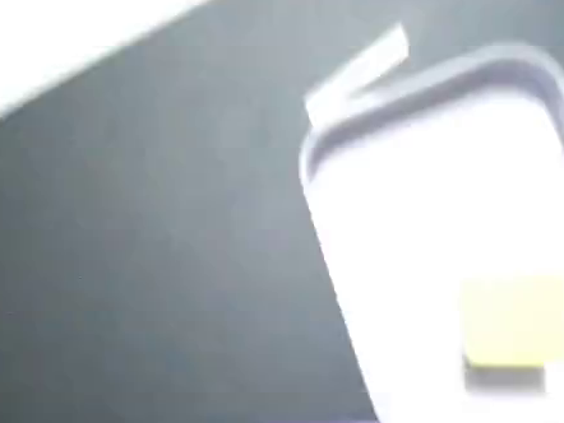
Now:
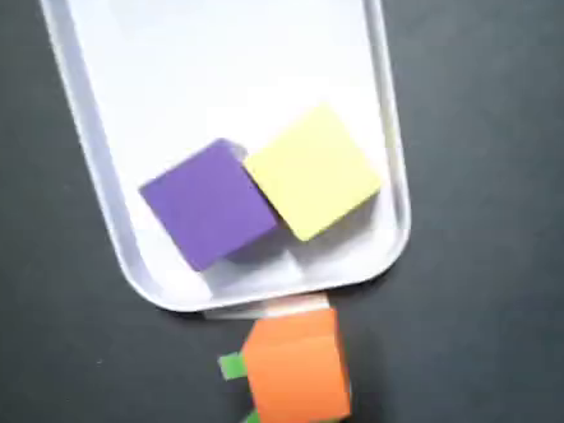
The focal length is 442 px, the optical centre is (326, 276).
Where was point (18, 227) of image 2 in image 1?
[198, 413]
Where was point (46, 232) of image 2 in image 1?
[223, 415]
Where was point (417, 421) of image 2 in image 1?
out of view
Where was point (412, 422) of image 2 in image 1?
out of view
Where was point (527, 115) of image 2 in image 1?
out of view
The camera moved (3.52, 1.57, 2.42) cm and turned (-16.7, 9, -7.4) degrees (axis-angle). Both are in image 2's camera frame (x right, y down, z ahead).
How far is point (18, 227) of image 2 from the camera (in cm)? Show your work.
In image 1: (198, 413)
Lens distortion: small
Without the rotation = (198, 413) rotated by (16.7, -9, 7.4) degrees = (117, 262)
Disparity in x = 117 - 18 = 99 px
Pixels from centre = 117 - 326 = -209 px
Depth = (focal length · move right - pixels from centre · move ahead) / disparity = (442 · 3.52 - (-209) · 2.42) / 99 = (1555.84 - (-505.78)) / 99 = 2061.62 / 99 = 20.8 cm
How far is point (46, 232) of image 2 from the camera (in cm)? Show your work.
In image 1: (223, 415)
Lens distortion: small
Without the rotation = (223, 415) rotated by (16.7, -9, 7.4) degrees = (143, 267)
Disparity in x = 143 - 46 = 97 px
Pixels from centre = 143 - 326 = -183 px
Depth = (focal length · move right - pixels from centre · move ahead) / disparity = (442 · 3.52 - (-183) · 2.42) / 97 = (1555.84 - (-442.86)) / 97 = 1998.7 / 97 = 20.6 cm
